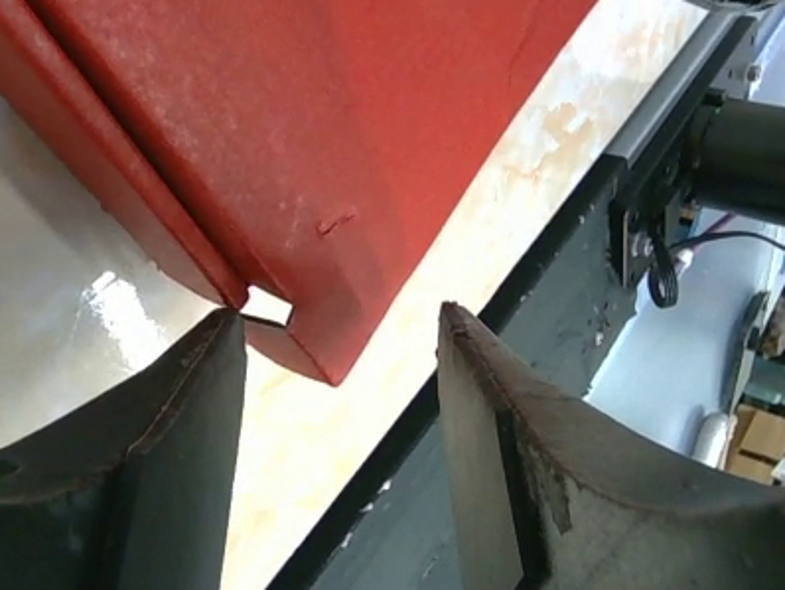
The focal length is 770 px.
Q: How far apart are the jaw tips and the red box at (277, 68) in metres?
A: 0.052 m.
